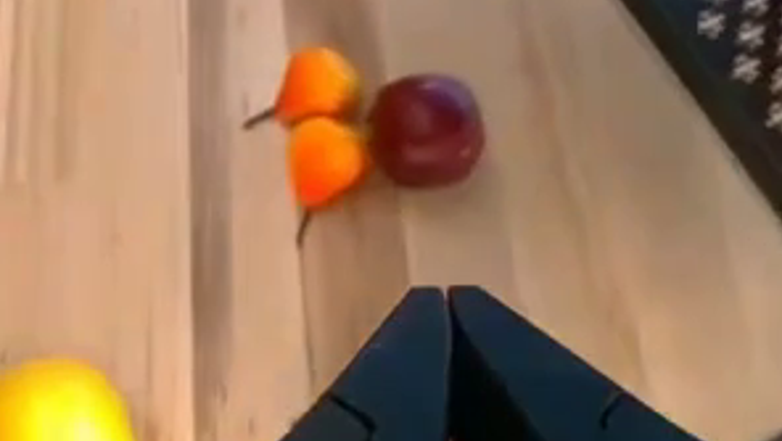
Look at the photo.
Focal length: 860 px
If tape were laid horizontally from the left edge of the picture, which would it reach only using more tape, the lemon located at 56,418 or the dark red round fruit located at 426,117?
The dark red round fruit
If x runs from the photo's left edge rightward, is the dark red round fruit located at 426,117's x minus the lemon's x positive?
Yes
